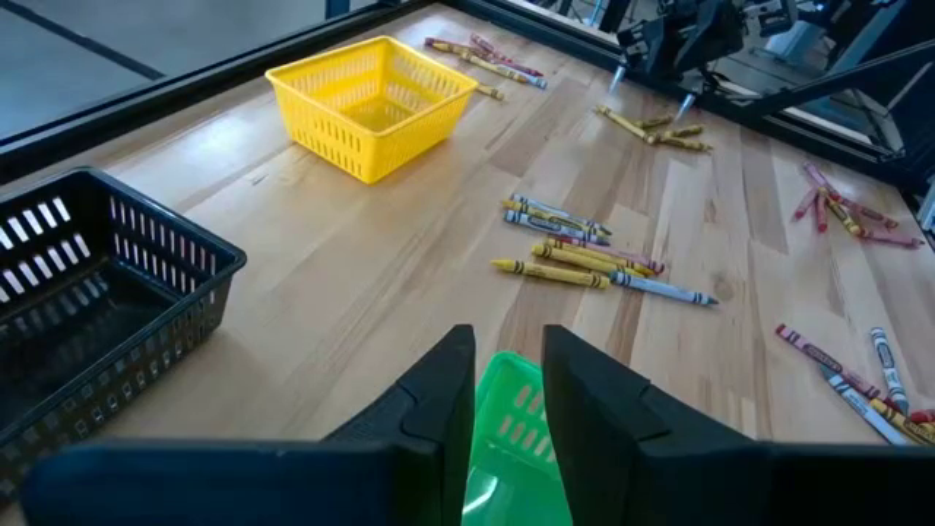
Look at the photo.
Holding the red crayon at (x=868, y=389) still, which way must the gripper be shifted, right or left as the camera sees it, to end up at the red crayon?
Options: right | left
right
Mirror this picture across its horizontal midline: is the red crayon now right or left of centre?
Options: right | left
right
